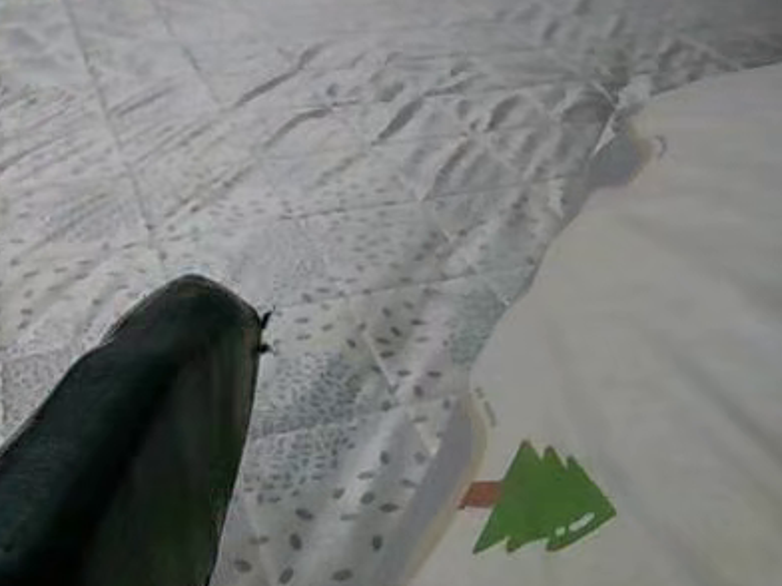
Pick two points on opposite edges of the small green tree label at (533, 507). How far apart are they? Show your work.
True span ~ 3.9 cm
Edge pixels: (479, 553), (583, 466)
Apparent span = sqrt((583 - 479)**2 + (553 - 466)**2) = 136 px
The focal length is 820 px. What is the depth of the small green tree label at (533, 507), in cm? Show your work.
Distance = focal length * true span / apparent span = 820 * 3.9 / 136 = 23.5 cm
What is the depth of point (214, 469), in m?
0.088
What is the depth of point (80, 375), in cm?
7.1
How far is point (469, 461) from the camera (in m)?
0.283
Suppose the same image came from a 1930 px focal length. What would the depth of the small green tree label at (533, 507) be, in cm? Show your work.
Distance = focal length * true span / apparent span = 1930 * 3.9 / 136 = 55.3 cm
